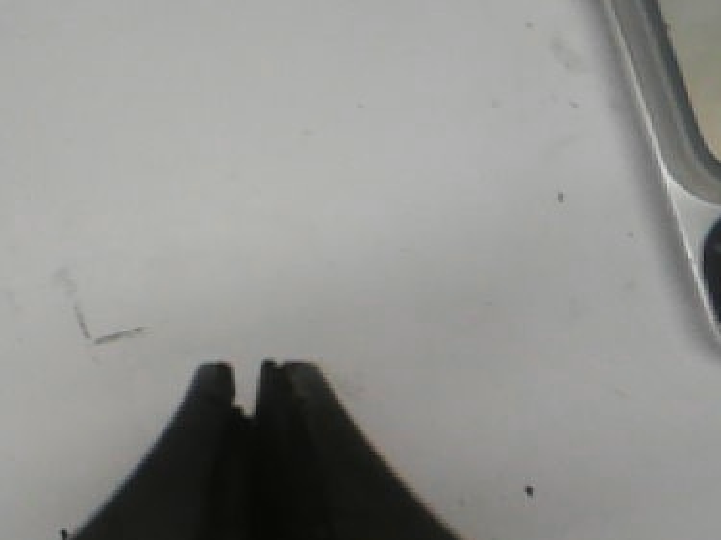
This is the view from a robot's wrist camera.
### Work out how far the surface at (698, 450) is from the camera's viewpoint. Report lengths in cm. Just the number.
32.2

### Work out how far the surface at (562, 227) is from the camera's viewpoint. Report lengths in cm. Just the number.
32.4

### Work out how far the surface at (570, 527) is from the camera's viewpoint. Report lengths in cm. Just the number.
31.7

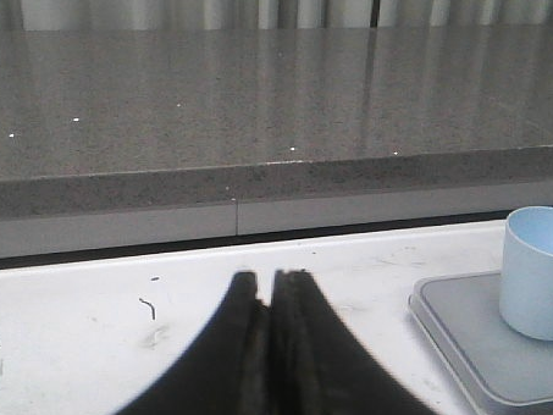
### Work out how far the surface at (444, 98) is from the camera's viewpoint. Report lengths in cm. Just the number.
80.8

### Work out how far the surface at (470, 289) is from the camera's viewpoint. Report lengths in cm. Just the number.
52.5

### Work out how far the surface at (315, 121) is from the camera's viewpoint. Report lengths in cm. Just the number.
71.5

